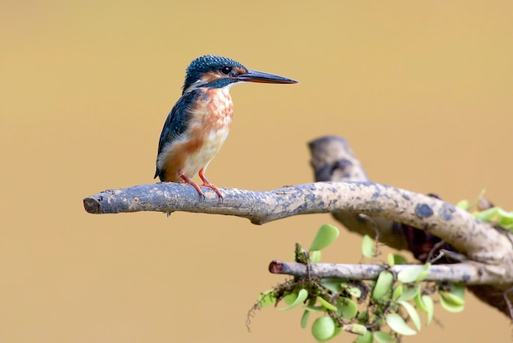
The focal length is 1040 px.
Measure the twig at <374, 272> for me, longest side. 16.9 cm
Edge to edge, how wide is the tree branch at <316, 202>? 2.0 cm
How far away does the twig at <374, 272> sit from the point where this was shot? 68.7 cm
